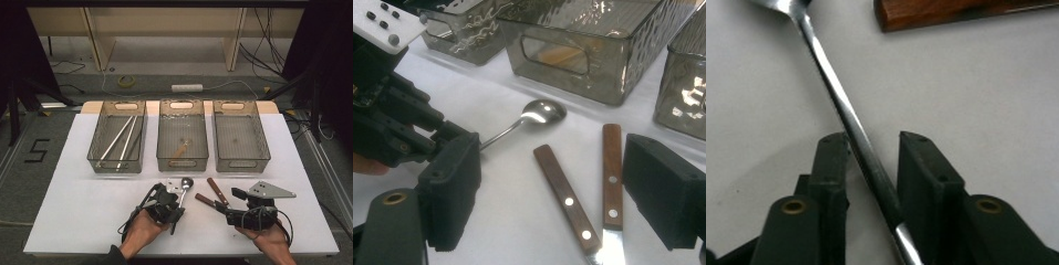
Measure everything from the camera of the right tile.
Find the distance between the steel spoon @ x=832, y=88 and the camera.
The depth is 11.7 cm.
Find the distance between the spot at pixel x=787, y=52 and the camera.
The depth is 12.1 cm.
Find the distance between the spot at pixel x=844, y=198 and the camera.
The depth is 7.1 cm.
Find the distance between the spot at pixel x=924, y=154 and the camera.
The depth is 8.3 cm.
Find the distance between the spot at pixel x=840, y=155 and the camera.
The depth is 8.3 cm.
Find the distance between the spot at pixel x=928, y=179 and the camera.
The depth is 7.3 cm.
